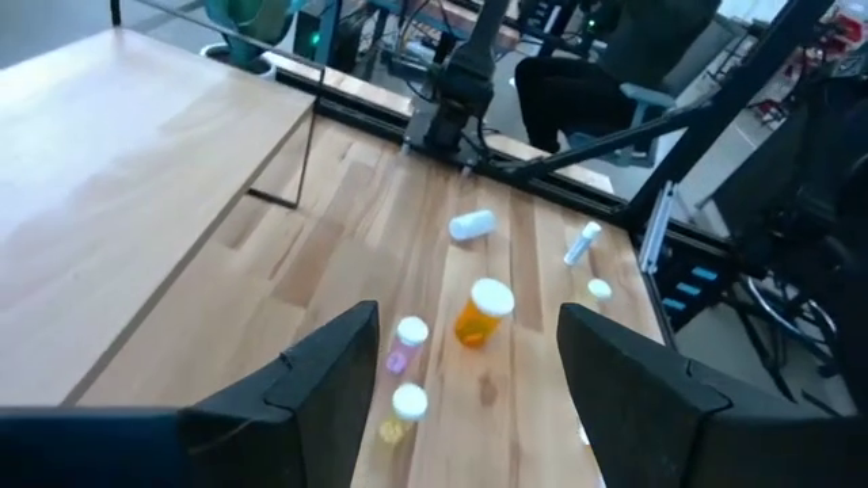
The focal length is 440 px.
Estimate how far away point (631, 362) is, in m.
0.075
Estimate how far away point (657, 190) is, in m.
0.735
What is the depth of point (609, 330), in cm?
8.9
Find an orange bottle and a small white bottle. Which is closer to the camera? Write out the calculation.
Orange bottle: pixel (490, 305), depth ~ 44.0 cm
Small white bottle: pixel (475, 224), depth ~ 60.3 cm
Compare the depths: 44.0 < 60.3
Closer: orange bottle
